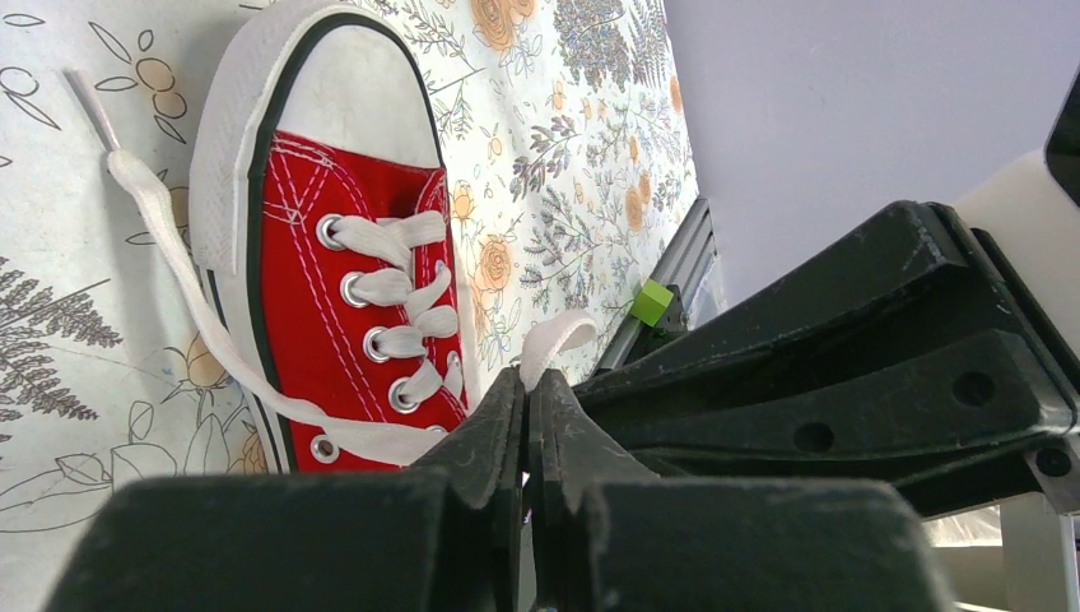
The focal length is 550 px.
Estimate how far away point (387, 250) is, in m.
0.16
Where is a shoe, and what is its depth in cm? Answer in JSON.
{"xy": [320, 216], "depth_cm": 14.4}
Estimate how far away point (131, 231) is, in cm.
14.5
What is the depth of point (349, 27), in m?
0.15
